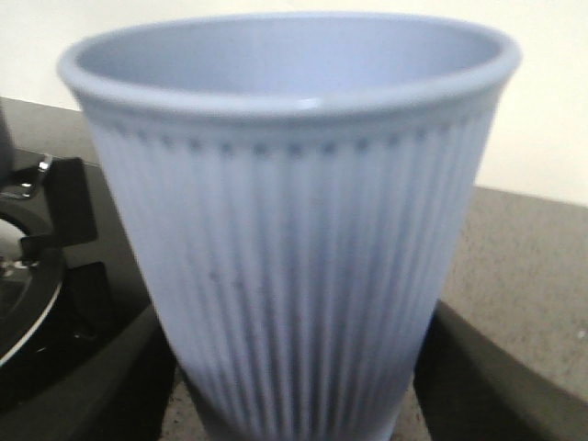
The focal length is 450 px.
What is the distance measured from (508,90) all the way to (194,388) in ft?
1.074

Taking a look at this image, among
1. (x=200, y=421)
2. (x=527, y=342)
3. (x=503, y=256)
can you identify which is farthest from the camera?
(x=503, y=256)

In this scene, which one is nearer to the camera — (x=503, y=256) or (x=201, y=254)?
(x=201, y=254)

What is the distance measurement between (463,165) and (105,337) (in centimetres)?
19.1

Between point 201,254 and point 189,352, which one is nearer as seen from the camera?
point 201,254

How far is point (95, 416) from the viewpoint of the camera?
0.067 m

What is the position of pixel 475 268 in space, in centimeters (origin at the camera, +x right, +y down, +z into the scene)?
(10.9, 3.5, 27.8)

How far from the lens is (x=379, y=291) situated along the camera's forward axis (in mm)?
68

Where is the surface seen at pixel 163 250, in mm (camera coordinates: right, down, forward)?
(-20, 6, 67)

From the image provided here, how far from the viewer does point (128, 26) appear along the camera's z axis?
1.309 ft

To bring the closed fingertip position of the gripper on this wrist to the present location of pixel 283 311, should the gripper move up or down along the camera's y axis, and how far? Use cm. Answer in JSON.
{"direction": "up", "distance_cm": 1.7}

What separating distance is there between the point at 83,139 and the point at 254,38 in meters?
0.353

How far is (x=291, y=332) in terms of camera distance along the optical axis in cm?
7.0

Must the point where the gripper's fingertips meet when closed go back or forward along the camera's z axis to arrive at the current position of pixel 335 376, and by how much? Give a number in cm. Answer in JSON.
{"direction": "back", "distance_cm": 3.9}

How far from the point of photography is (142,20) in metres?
0.394

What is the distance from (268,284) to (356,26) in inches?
2.44

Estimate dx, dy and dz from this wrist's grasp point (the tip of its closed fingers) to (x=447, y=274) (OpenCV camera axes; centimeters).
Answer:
(9.0, 0.6, 15.5)

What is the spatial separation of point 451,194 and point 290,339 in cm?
3.3

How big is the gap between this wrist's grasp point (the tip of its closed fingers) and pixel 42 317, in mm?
148

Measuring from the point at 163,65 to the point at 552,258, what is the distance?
281mm

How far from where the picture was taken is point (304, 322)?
0.226 ft

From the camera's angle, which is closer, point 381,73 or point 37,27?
point 381,73

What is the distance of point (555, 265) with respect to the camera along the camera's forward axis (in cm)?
28.6

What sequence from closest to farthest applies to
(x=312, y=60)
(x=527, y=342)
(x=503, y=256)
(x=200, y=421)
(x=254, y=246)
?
(x=254, y=246) → (x=200, y=421) → (x=312, y=60) → (x=527, y=342) → (x=503, y=256)

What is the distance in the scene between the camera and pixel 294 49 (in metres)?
0.103

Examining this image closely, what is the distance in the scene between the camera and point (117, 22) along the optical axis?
1.321ft

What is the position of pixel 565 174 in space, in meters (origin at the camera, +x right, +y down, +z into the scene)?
(0.202, -0.028, 0.343)
